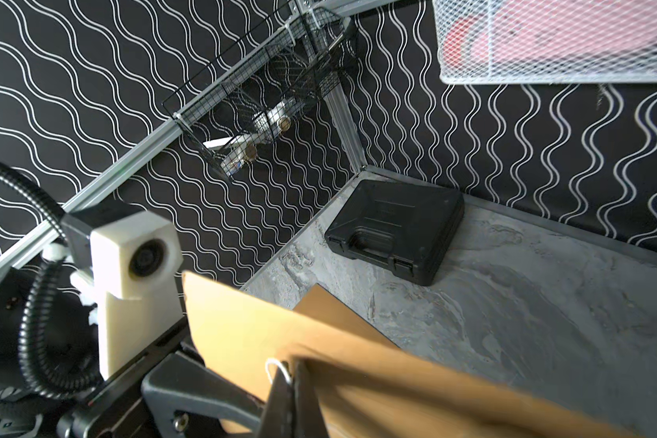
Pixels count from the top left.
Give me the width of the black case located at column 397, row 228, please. 23 cm.
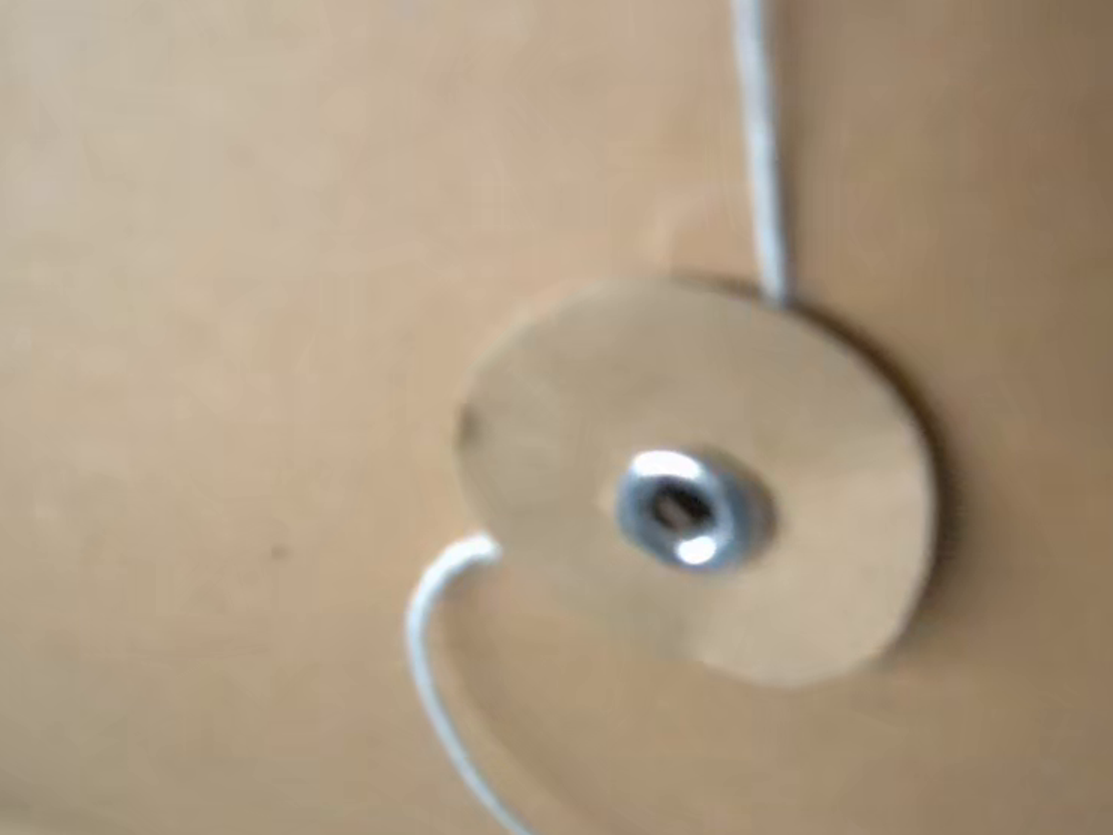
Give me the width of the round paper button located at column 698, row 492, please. 3 cm.
